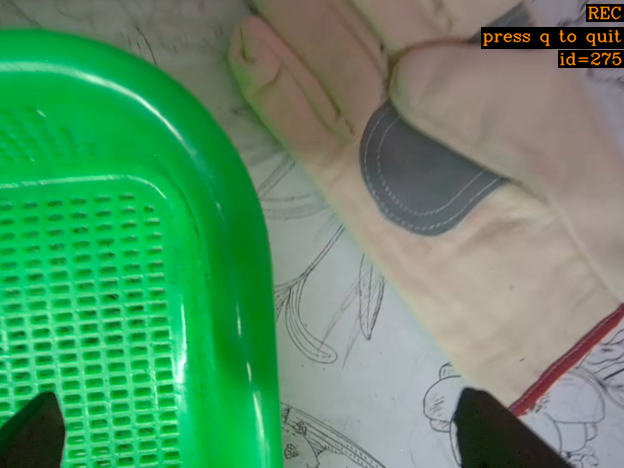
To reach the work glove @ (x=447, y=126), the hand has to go right.
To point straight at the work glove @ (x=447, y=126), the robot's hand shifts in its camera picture up.
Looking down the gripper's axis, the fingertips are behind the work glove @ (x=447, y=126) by 13 cm.
